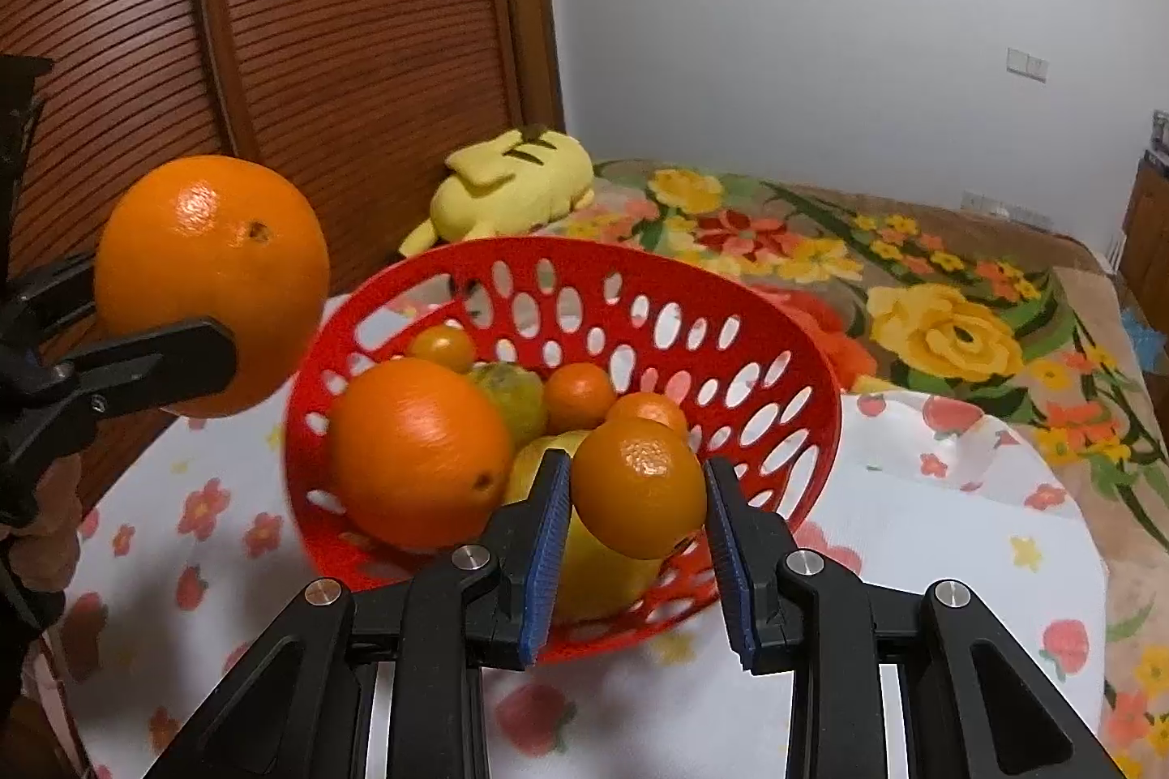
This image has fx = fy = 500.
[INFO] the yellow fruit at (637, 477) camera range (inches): 4.1
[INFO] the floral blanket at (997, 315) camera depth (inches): 30.7
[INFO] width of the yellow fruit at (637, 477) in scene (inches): 1.2
